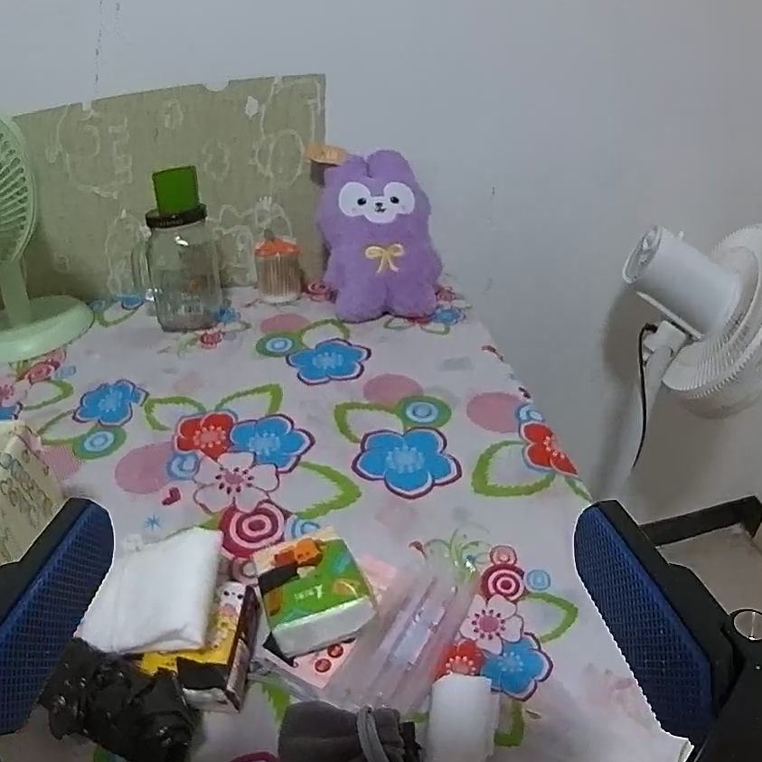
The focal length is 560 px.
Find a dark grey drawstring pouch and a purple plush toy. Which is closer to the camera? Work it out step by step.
Dark grey drawstring pouch: at (339, 760), depth: about 18.4 cm
Purple plush toy: at (384, 267), depth: about 62.0 cm
Depths: 18.4 < 62.0
Answer: dark grey drawstring pouch
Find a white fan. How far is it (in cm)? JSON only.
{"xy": [736, 307], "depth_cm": 59.8}
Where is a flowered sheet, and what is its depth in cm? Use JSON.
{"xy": [284, 421], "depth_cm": 46.6}
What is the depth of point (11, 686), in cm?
6.2
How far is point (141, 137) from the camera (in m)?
0.669
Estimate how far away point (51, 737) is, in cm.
20.7
